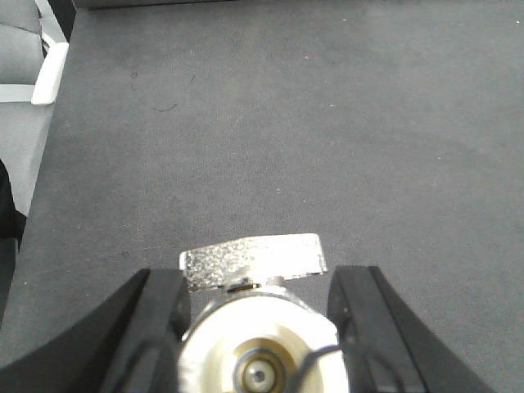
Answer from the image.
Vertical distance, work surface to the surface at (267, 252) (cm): 34.5
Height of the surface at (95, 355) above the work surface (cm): 38.6
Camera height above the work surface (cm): 46.8
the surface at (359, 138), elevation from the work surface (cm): 0.0
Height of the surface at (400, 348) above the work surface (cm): 38.3
